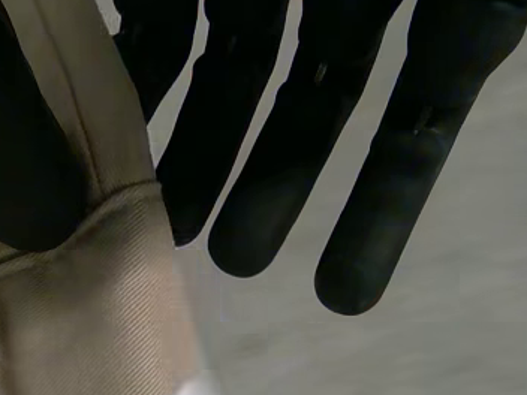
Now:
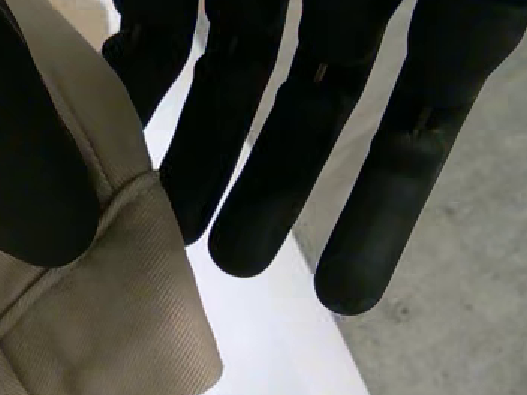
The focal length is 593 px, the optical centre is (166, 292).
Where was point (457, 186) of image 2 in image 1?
[321, 214]
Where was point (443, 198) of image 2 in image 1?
[308, 225]
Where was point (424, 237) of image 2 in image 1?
[287, 264]
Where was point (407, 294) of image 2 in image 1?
[269, 323]
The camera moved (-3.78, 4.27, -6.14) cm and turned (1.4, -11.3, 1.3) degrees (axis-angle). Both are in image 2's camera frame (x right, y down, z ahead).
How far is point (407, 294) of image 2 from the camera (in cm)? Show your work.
Same point in image 1: (269, 323)
Lens distortion: small
With the camera's turn undone = (269, 323) rotated by (-1.4, 11.3, -1.3) degrees = (397, 336)
Parallax in y = 336 - 294 = 42 px
Pixels from centre = 336 - 292 = 44 px
Depth = (focal length × move down - pixels from centre × move ahead) / parallax = (593 × 4.27 - 44 × (-6.14)) / 42 = (2532.11 - (-270.16)) / 42 = 2802.27 / 42 = 66.7 cm
